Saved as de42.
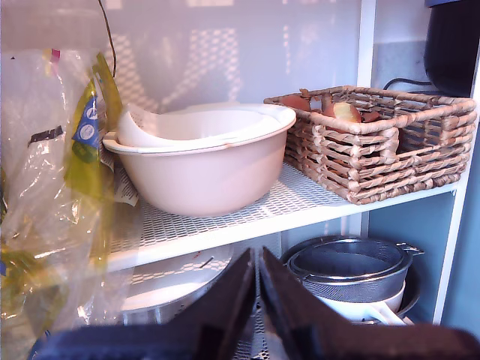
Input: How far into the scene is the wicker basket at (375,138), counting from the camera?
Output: 423 millimeters
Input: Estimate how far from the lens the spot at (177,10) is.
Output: 577 millimeters
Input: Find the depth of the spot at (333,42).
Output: 647 millimeters
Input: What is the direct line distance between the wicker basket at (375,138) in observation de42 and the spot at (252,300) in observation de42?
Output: 358 millimeters
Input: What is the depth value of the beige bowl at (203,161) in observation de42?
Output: 366 millimeters
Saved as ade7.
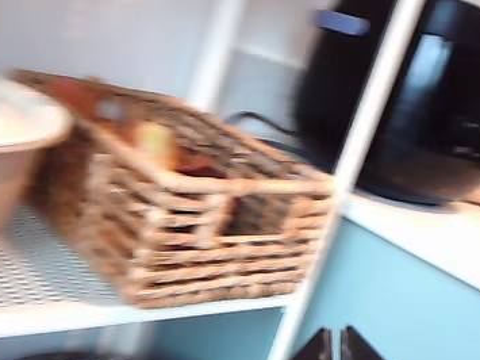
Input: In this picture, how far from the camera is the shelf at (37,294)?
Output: 452 millimeters
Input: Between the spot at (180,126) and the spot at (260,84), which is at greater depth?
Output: the spot at (260,84)
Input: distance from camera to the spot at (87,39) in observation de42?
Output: 544 millimeters
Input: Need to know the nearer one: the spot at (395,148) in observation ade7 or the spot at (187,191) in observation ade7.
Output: the spot at (187,191) in observation ade7
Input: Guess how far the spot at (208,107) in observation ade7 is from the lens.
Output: 763 millimeters
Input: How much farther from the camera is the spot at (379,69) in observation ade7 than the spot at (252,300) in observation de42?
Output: 425 millimeters
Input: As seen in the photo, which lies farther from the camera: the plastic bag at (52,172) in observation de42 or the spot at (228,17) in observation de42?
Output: the spot at (228,17) in observation de42
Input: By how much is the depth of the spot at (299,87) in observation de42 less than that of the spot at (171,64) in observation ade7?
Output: 107 millimeters
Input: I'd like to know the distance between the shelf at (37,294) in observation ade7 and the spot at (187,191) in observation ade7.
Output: 130 millimeters
